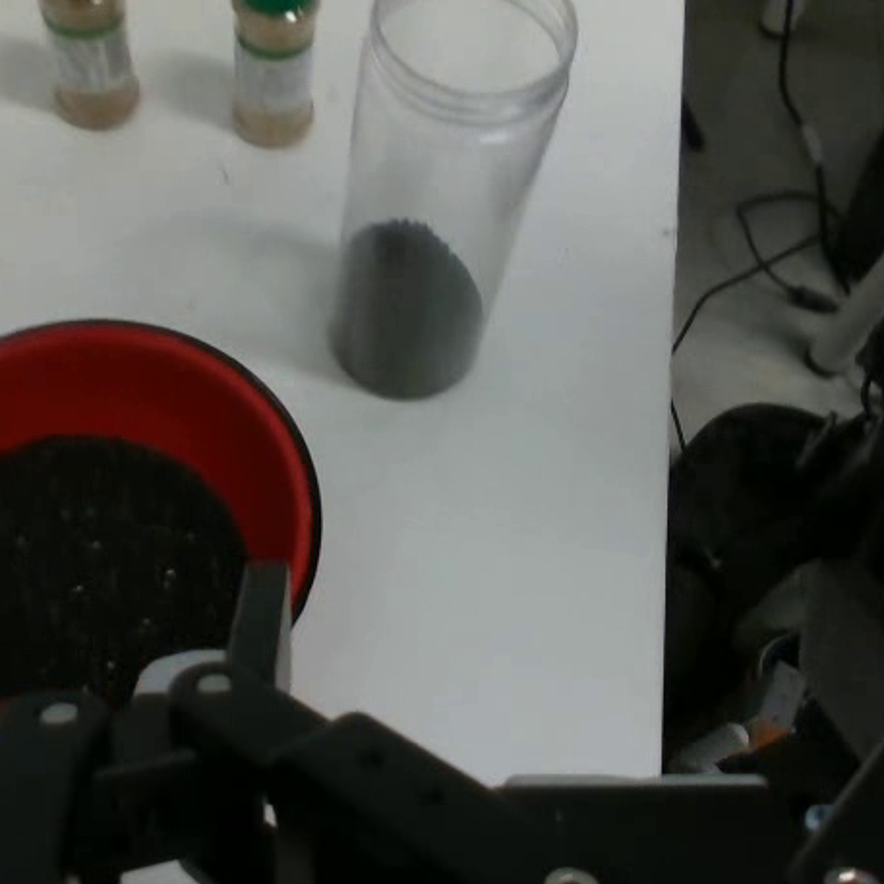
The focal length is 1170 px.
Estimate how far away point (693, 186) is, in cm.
123.7
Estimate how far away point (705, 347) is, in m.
1.151
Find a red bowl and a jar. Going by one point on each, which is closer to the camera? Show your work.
Red bowl: pixel (147, 385), depth ≈ 43.4 cm
Jar: pixel (95, 78), depth ≈ 50.9 cm
Depths: 43.4 < 50.9
Closer to the camera: red bowl
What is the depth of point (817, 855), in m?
0.100
